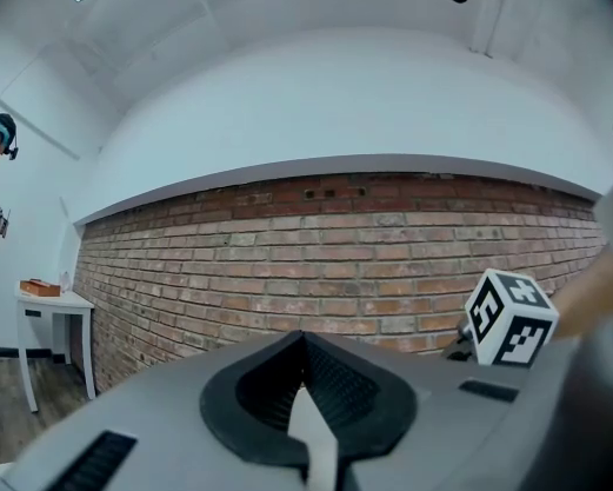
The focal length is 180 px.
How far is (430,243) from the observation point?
544mm

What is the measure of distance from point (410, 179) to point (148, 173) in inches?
49.49

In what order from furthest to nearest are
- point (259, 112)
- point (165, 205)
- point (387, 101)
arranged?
1. point (165, 205)
2. point (259, 112)
3. point (387, 101)

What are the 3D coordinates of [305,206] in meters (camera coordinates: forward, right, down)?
(0.657, -0.004, -0.146)

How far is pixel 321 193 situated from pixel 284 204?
0.494ft

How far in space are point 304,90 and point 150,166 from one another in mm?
905

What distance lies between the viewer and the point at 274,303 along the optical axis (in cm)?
58.2

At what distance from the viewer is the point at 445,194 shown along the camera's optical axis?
22.64 inches

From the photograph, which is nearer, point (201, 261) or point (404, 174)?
point (404, 174)

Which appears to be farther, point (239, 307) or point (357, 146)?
point (239, 307)

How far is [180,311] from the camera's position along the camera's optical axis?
63.5cm

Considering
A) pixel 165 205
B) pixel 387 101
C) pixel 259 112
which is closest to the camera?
pixel 387 101

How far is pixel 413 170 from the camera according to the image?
56.1 centimetres

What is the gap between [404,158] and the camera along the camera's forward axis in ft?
1.68

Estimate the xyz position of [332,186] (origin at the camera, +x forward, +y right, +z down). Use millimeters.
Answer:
(660, 100, -226)

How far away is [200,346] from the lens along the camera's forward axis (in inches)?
22.88

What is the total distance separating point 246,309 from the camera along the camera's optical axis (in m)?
0.59

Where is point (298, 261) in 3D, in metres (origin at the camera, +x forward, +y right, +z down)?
(0.606, -0.028, 0.057)

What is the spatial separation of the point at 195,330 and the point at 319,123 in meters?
0.94

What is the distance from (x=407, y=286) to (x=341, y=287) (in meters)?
0.21

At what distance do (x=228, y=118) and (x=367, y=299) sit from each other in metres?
0.97

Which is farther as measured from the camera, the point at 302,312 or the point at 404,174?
the point at 404,174

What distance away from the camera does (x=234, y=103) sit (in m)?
0.73
